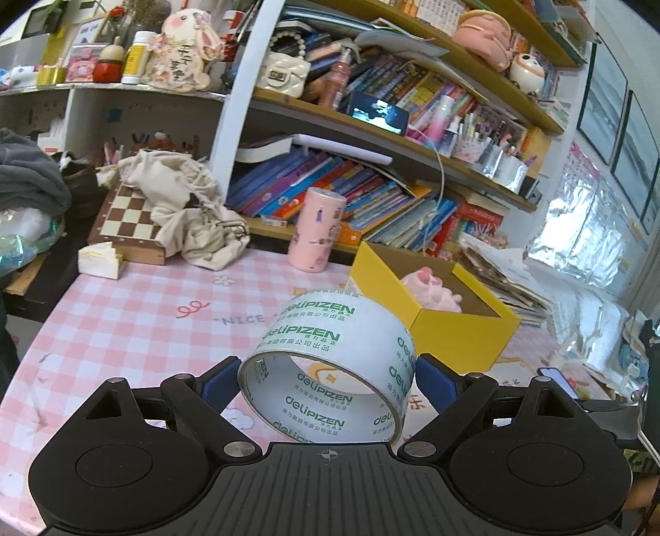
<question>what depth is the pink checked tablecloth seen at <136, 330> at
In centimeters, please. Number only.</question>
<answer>33.2</answer>
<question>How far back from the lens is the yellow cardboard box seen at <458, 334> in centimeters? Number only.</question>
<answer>41.2</answer>
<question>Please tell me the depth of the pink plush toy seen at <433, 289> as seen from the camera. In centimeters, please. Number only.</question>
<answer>43.5</answer>
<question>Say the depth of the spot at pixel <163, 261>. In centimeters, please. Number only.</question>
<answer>46.7</answer>
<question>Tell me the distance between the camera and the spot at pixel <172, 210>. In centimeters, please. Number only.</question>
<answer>46.5</answer>
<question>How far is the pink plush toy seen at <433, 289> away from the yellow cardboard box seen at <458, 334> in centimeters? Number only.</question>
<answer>7.6</answer>
